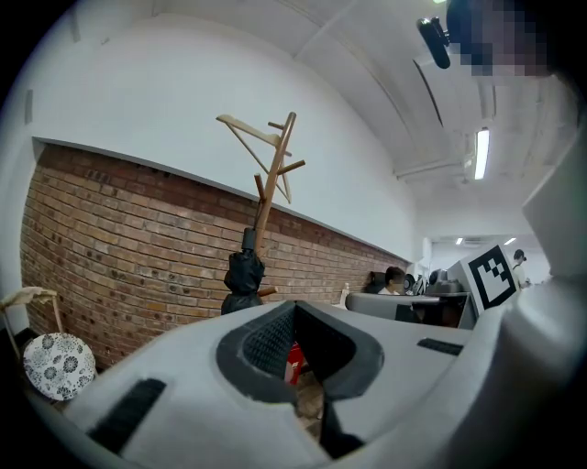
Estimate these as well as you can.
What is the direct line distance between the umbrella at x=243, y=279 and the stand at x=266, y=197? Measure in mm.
234 mm

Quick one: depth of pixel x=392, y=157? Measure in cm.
196.8 cm

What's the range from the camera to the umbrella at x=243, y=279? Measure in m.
0.292 m

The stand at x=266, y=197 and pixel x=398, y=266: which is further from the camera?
Pixel x=398, y=266

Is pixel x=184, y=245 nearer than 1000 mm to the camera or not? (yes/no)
Yes

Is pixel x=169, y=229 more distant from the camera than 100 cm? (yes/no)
No

